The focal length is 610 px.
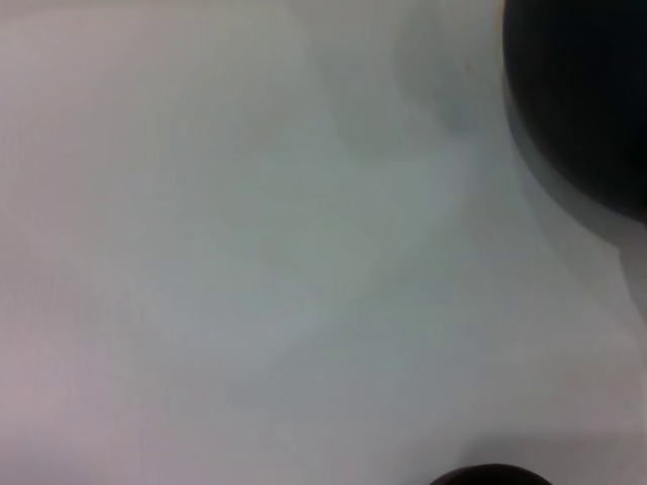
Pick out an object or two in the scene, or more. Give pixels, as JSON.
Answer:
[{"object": "teapot", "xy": [586, 102]}]

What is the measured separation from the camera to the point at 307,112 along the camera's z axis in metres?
0.21

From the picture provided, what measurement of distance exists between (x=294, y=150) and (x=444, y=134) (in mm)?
53

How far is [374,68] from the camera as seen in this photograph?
21.8 cm

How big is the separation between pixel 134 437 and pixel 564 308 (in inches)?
5.49

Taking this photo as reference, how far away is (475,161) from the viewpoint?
0.696ft

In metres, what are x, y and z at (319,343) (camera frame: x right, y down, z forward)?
(-0.003, 0.031, 0.191)

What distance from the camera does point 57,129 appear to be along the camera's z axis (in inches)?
7.93

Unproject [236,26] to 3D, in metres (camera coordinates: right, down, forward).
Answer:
(-0.033, -0.077, 0.217)

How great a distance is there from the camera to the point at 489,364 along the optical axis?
0.20 meters

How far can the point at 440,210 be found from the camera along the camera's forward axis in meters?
0.21

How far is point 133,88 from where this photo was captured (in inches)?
8.17

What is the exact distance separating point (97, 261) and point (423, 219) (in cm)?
10.5

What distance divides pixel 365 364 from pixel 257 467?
44mm

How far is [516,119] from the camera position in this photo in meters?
0.22
